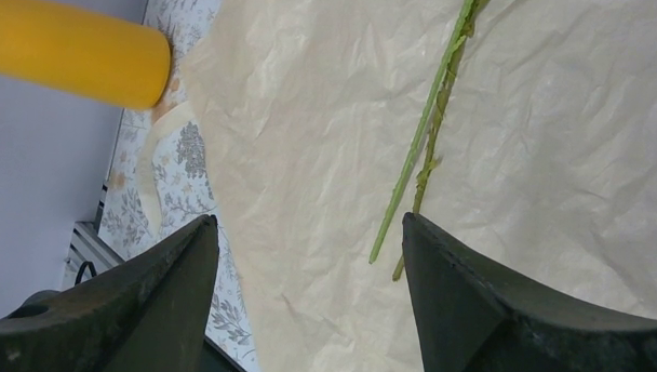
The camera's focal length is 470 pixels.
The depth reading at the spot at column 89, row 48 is 59.2 centimetres.
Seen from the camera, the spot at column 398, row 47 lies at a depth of 38.4 centimetres.
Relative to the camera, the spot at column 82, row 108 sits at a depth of 79.6 centimetres.
